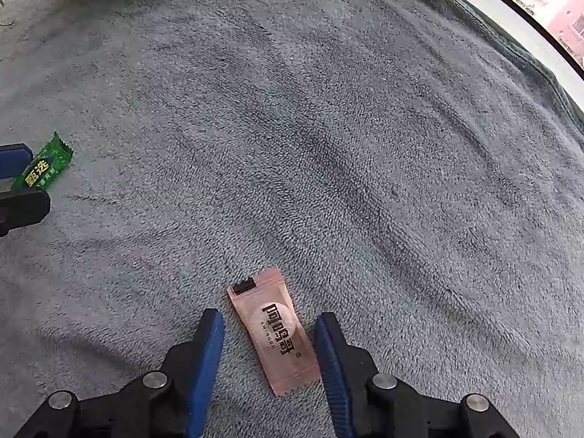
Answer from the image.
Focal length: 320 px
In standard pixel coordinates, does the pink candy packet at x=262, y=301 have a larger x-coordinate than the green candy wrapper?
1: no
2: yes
2
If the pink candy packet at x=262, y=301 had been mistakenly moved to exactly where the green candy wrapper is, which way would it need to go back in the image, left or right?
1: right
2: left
1
